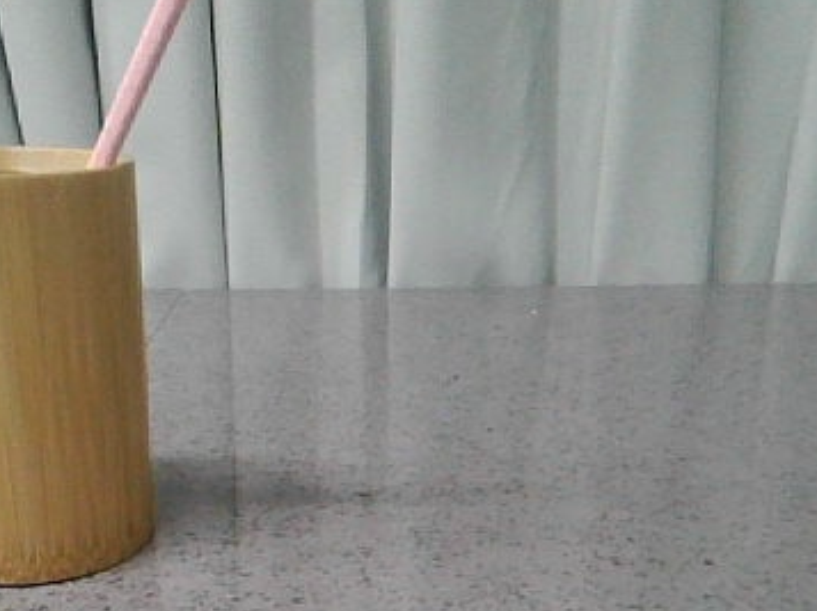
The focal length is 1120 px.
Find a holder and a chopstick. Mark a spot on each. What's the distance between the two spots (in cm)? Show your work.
Holder: pixel (21, 360), depth ≈ 33.7 cm
Chopstick: pixel (149, 53), depth ≈ 32.8 cm
Difference in the image plane ≈ 9.6 cm
Depth difference = 33.7 − 32.8 = 0.9 cm
Straight-line distance = √(difference in the image plane² + depth difference²) = √(9.6² + 0.9²) = 9.6 cm
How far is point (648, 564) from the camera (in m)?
0.373
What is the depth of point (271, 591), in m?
0.361
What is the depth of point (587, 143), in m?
0.713
